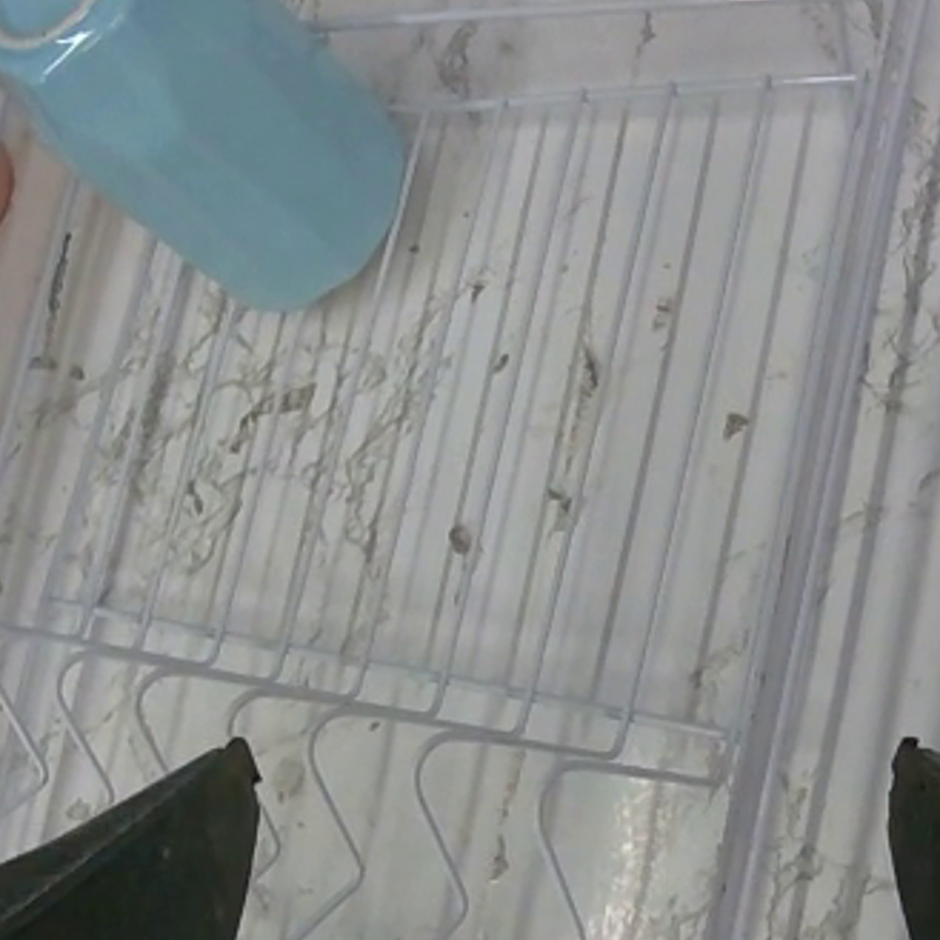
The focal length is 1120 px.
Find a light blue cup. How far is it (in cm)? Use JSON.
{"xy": [161, 70], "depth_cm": 28.8}
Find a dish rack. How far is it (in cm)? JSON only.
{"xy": [458, 535], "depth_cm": 36.4}
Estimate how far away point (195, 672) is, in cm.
39.2
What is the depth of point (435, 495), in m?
0.370
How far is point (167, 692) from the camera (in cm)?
39.9
